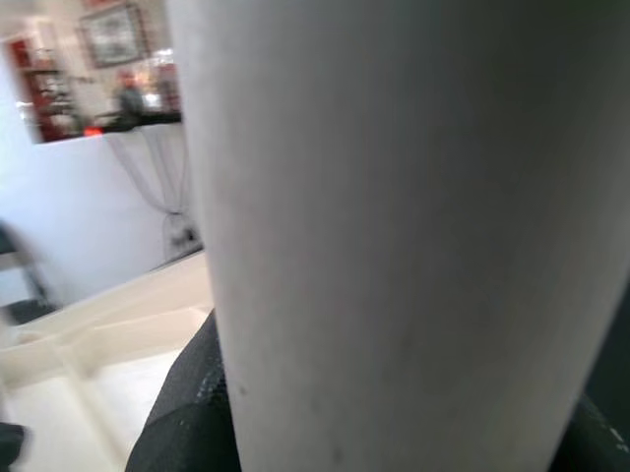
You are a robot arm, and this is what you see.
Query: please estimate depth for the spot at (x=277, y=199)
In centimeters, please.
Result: About 4.9 cm from the camera.
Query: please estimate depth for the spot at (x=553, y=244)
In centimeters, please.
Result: About 4.8 cm from the camera.
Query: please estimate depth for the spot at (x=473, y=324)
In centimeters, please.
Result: About 5.0 cm from the camera.
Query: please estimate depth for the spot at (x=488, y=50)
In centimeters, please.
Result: About 4.3 cm from the camera.
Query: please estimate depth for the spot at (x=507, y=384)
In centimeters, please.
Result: About 5.4 cm from the camera.
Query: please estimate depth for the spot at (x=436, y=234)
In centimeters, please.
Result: About 4.7 cm from the camera.
